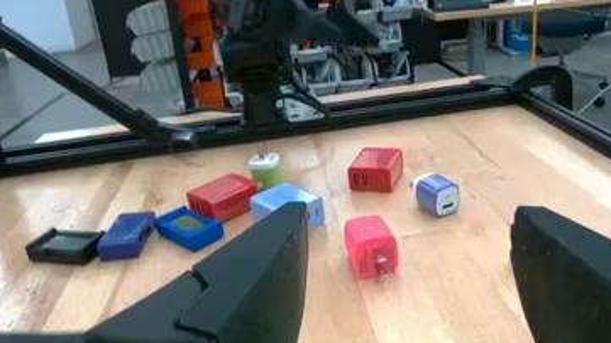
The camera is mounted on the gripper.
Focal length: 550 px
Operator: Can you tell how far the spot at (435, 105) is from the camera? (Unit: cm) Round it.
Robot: 76 centimetres
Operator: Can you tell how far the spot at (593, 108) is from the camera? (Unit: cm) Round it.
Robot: 309 centimetres
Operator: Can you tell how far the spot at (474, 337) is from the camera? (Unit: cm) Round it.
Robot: 35 centimetres
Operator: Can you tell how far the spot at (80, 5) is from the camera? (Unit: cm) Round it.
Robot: 494 centimetres
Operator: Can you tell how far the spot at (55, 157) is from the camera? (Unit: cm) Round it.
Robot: 74 centimetres
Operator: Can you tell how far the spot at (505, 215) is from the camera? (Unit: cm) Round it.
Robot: 49 centimetres
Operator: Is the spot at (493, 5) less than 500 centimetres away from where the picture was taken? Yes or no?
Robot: Yes
